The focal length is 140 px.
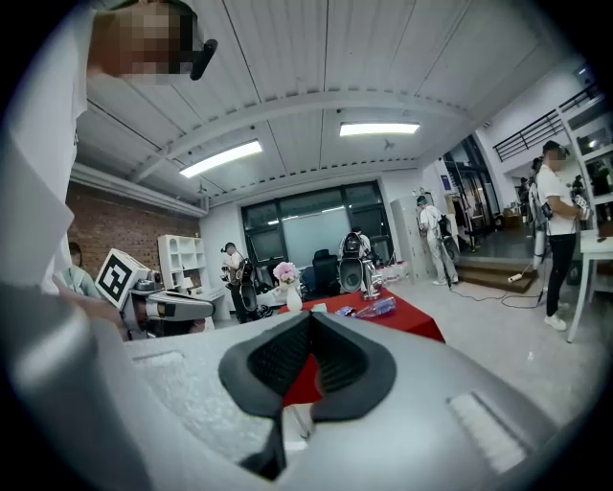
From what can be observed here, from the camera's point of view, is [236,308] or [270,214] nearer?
[236,308]

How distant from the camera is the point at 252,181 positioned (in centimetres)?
295.1

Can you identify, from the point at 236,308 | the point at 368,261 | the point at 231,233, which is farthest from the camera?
the point at 231,233

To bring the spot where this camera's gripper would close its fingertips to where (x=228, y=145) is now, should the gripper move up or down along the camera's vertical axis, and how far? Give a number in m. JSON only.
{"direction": "up", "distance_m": 1.467}

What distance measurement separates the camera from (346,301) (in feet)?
3.076

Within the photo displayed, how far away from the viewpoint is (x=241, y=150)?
1.515 meters

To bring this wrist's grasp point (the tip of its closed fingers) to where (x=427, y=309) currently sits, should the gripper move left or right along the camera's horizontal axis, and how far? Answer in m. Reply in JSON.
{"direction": "right", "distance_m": 1.671}

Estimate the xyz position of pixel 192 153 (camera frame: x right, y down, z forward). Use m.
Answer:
(-1.742, -1.301, 1.622)

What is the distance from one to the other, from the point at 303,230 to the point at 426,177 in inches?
140.69

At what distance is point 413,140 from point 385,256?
2.733 metres

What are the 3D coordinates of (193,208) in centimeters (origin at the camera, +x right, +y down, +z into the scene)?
(-246.9, -69.2, 257.6)

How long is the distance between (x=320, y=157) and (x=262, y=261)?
8.795 ft

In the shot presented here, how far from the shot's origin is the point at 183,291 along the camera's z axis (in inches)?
79.56

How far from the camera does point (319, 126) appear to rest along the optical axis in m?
1.796

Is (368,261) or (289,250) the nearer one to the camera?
(368,261)

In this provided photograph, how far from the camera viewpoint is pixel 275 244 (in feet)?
11.420

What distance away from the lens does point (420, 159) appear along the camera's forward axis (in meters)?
2.918

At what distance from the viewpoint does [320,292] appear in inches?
96.23

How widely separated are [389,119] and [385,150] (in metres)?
0.512

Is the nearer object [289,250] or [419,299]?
[419,299]

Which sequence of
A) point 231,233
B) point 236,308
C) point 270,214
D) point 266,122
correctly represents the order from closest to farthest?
point 266,122, point 236,308, point 231,233, point 270,214

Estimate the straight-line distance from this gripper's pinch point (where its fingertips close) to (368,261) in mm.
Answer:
914

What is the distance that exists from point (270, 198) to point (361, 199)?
227.2 cm

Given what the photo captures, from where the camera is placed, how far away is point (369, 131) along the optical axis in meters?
1.555

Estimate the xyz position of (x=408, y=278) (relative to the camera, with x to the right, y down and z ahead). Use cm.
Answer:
(214.3, 81.6, 273.6)

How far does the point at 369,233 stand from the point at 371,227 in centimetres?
15.3

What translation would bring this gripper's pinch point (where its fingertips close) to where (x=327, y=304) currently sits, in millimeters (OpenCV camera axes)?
(129, 392, 855)
